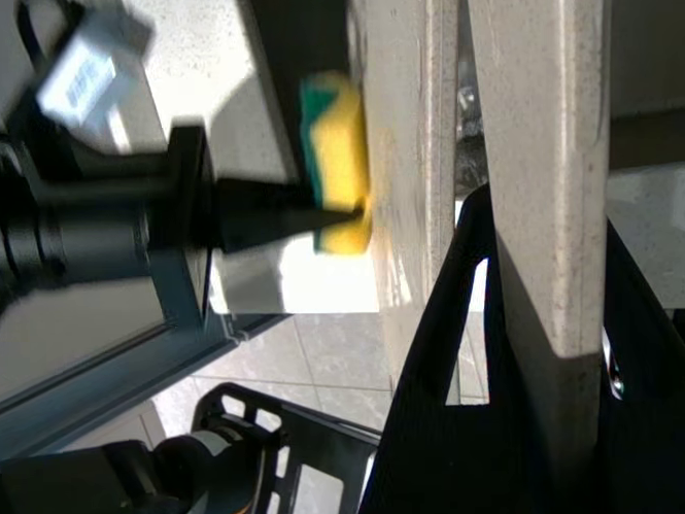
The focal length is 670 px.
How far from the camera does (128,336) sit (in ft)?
2.53

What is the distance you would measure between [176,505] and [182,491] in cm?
2.2

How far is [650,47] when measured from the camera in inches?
22.37

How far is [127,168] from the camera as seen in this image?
1.305 ft

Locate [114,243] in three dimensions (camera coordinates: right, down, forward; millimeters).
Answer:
(-119, -8, 382)

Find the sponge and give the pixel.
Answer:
[334,146]

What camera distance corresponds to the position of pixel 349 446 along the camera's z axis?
673 millimetres

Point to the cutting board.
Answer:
(535, 55)

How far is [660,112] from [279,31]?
366mm

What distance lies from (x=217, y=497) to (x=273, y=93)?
38.9 centimetres

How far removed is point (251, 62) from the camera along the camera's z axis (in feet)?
2.04

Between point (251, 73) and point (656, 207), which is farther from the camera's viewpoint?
point (251, 73)

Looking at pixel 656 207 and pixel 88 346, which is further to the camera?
pixel 88 346

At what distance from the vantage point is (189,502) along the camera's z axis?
2.101 ft

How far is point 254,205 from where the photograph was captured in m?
0.46

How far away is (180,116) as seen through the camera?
715mm

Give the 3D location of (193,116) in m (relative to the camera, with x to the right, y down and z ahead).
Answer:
(-0.147, -0.143, 0.699)

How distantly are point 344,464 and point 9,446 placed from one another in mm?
314
